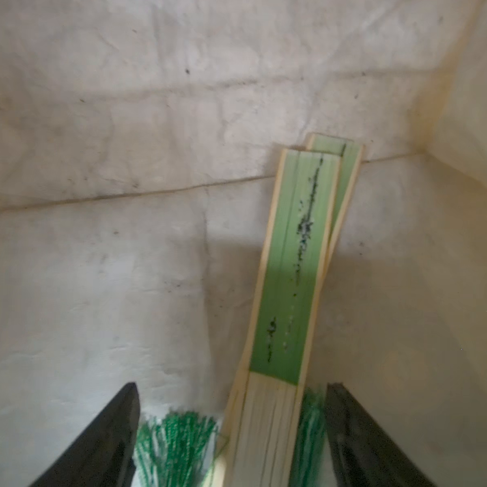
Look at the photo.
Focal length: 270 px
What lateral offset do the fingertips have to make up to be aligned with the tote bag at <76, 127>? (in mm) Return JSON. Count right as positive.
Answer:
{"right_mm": -87}
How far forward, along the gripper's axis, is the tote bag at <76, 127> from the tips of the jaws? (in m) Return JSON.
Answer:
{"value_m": 0.089}
